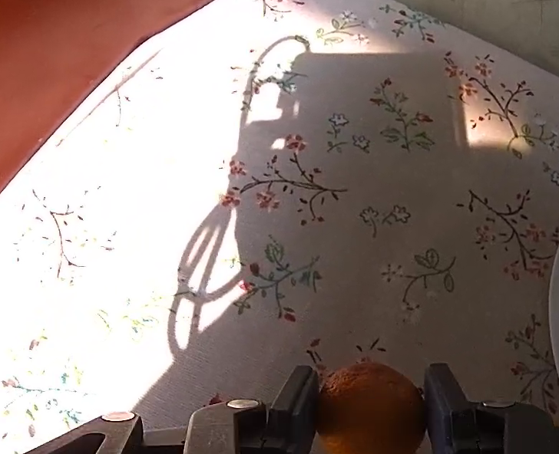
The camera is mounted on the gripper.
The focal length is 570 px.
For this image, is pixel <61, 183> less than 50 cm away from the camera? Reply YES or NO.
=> YES
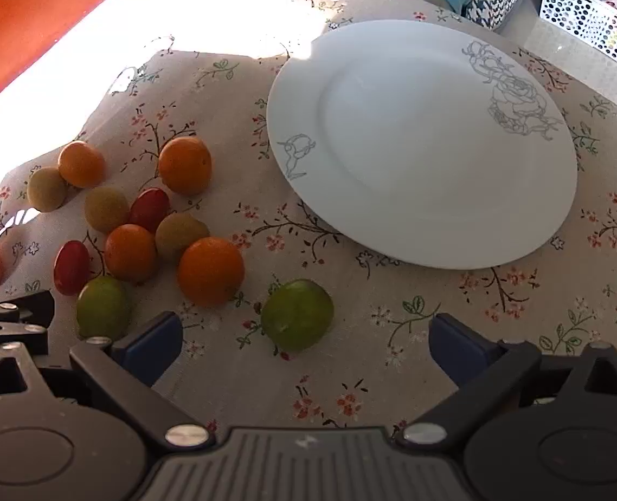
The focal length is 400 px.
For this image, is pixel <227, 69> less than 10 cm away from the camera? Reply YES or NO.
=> NO
